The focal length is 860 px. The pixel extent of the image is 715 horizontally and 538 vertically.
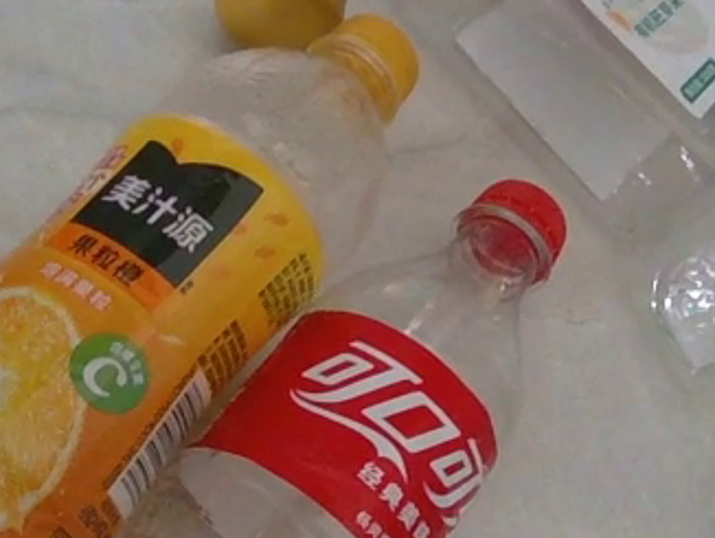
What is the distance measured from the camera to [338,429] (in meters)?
0.179

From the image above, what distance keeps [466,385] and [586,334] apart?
0.366ft

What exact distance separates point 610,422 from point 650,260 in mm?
63

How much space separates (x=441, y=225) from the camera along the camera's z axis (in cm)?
29.0

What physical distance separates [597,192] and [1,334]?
22.1 centimetres

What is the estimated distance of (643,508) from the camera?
271 mm

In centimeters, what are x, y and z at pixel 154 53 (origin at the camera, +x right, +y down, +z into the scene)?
(-6.3, -6.7, 27.8)

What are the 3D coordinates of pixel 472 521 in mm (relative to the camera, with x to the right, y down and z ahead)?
(34, 74, 247)

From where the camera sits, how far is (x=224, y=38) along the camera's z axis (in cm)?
29.0

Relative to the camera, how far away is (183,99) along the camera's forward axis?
210 millimetres

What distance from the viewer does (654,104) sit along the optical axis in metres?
0.277

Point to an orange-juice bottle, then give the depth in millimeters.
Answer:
(36, 407), 160 millimeters

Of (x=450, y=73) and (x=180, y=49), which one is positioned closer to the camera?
(x=180, y=49)

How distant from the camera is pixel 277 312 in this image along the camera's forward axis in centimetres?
20.4

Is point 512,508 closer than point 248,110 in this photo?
No

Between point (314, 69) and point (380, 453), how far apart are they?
0.100 metres

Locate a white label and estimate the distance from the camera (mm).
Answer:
(626, 7), 295 mm

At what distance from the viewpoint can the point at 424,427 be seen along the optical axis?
185mm

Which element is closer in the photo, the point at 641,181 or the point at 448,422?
the point at 448,422

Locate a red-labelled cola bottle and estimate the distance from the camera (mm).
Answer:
(365, 451), 177 mm
